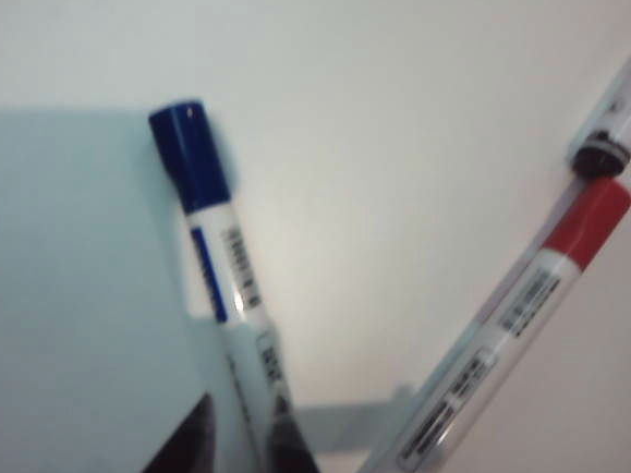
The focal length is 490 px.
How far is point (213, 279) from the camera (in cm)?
14.6
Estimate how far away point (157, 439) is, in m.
0.153
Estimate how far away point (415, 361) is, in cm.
16.7
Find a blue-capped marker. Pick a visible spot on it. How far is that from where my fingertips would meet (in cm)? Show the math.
Where the fingertips would meet: pixel (243, 414), depth: about 9.5 cm
Blue-capped marker: pixel (181, 132), depth: about 14.3 cm
Ahead = object depth - fingertip depth = 14.3 - 9.5 = 4.8 cm
Right of the fingertips: about -2.3 cm
Down from the fingertips: about -6.2 cm
Distance = sqrt(ahead^2 + right^2 + down^2) = sqrt(4.8^2 + (-2.3)^2 + (-6.2)^2) = 8.2 cm
